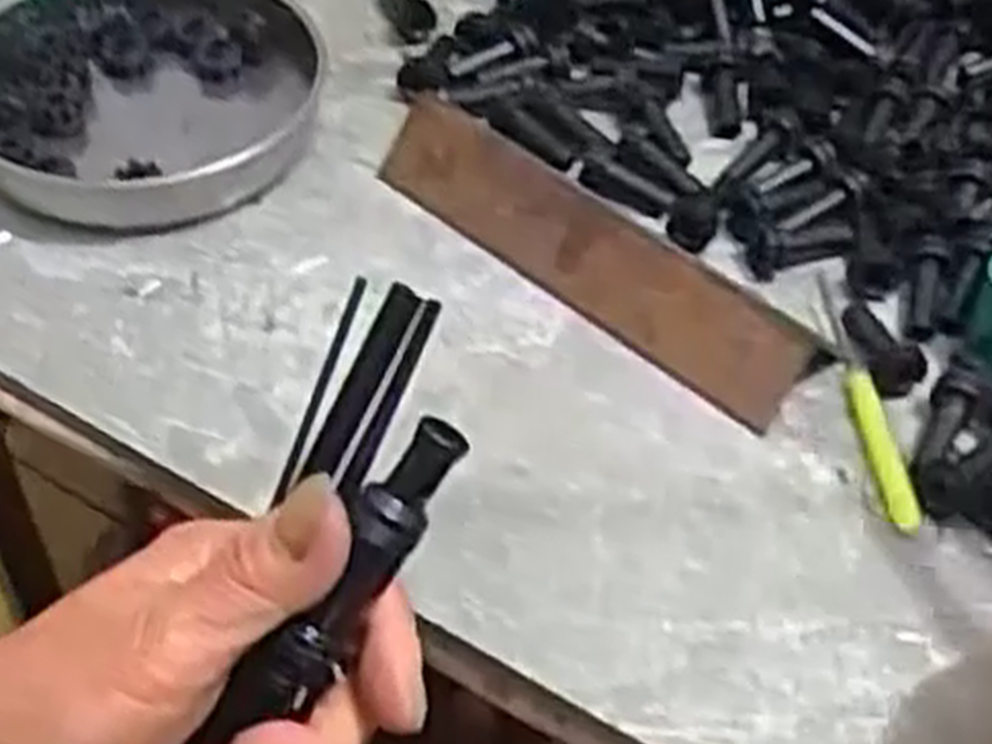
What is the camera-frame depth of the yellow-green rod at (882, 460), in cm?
45.9
